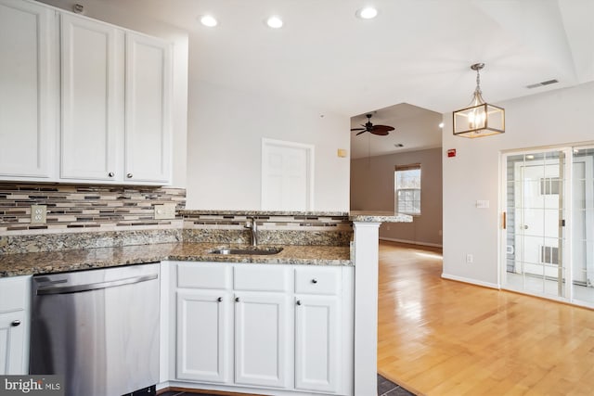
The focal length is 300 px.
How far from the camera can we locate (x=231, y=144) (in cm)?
389

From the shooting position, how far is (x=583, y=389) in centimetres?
198

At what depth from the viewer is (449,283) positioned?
450 cm

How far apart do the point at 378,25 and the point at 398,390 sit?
2.68m

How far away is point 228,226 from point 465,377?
2.01 meters

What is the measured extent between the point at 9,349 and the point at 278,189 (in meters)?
3.22

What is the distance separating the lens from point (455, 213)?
15.3ft

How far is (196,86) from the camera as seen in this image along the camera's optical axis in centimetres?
365

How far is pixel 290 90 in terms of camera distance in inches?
155

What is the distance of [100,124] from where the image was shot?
197cm

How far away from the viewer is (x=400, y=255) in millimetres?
6789

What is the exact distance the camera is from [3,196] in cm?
191

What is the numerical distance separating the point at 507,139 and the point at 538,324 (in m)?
2.36

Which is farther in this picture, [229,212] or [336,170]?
[336,170]

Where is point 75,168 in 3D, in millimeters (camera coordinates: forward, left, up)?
(1894, 1403, 188)

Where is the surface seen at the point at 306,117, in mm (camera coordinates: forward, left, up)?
(4543, -148, 1228)

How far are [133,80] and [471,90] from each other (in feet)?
12.3

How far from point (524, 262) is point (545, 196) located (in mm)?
928

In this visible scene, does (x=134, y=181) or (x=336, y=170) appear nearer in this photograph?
(x=134, y=181)

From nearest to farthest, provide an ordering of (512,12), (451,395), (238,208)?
(451,395) < (512,12) < (238,208)

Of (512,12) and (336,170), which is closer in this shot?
(512,12)

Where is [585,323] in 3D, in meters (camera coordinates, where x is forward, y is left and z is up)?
(3.08, -2.97, -1.29)

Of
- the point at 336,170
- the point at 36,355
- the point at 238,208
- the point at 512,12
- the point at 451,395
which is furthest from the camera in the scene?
the point at 336,170
